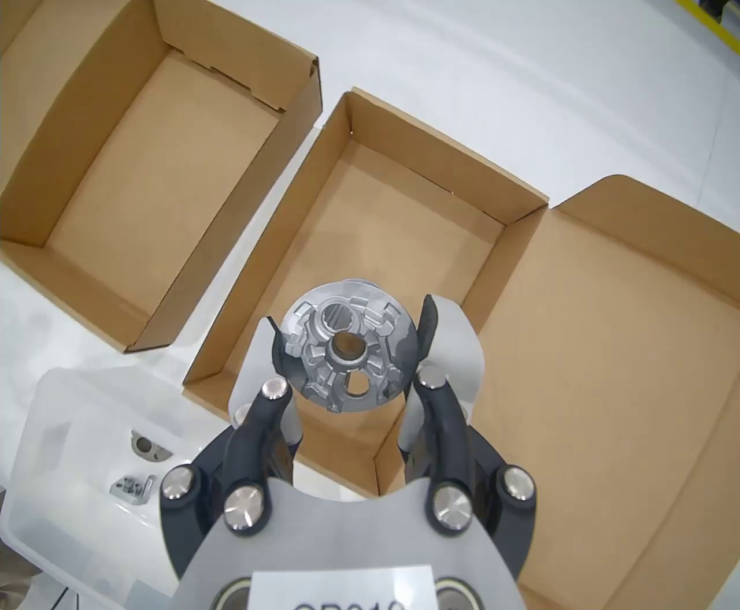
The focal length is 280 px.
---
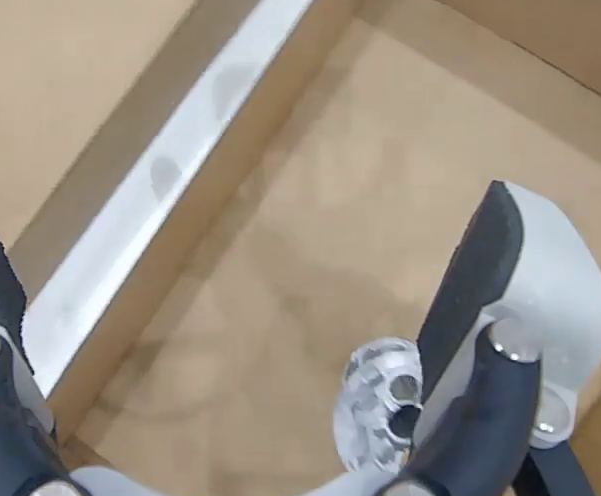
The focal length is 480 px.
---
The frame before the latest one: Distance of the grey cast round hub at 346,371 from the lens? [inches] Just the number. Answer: 4.4
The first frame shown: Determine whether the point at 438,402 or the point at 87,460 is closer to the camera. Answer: point at 438,402
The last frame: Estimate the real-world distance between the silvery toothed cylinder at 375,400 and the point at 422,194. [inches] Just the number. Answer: 3.9
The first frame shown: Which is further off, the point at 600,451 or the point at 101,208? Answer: point at 101,208
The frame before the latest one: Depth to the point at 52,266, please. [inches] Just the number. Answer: 11.8
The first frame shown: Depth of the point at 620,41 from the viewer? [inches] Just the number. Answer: 12.1
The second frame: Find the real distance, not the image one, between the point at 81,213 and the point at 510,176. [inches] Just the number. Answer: 8.3
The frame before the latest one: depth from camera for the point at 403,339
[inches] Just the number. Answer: 4.3
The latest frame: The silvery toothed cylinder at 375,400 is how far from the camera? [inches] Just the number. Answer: 7.7
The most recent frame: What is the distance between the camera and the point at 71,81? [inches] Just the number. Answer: 9.8
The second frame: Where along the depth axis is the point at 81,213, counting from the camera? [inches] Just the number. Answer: 9.4
